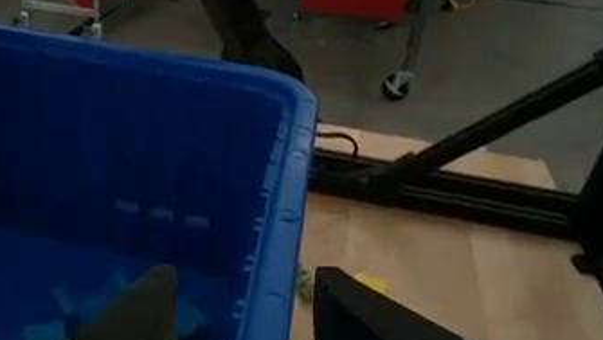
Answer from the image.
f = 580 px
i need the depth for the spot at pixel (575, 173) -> 236.6cm.
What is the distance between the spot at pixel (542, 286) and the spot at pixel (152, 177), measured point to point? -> 41.2cm.
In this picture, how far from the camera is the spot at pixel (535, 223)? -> 69.3cm.
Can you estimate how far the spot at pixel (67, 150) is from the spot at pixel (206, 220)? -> 11.3cm.
